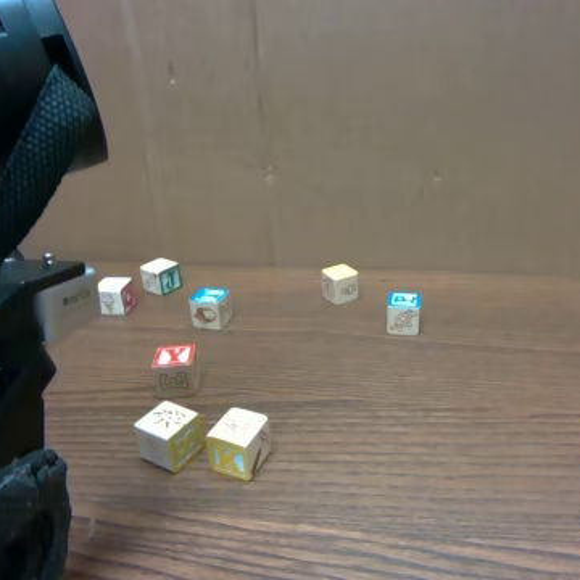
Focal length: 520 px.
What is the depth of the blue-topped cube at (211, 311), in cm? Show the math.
Actual size ≈ 4.1 cm
Edges: (211, 287), (211, 329)
Size in the image = 329 − 287 = 42 px
Depth = focal length × actual size ÷ size in the image = 520 × 4.1 ÷ 42 = 50.8 cm
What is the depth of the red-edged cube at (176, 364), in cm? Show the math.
Actual size ≈ 3.9 cm
Edges: (176, 345), (176, 395)
Size in the image = 395 − 345 = 50 px
Depth = focal length × actual size ÷ size in the image = 520 × 3.9 ÷ 50 = 40.6 cm
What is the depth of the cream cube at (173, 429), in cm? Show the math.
Actual size ≈ 4.3 cm
Edges: (146, 458), (192, 411)
Size in the image = √((192 − 146)² + (458 − 411)²) = 66 px
Depth = focal length × actual size ÷ size in the image = 520 × 4.3 ÷ 66 = 33.9 cm
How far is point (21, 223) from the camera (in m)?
0.14
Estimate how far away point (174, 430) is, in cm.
33.4
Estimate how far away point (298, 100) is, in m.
0.56
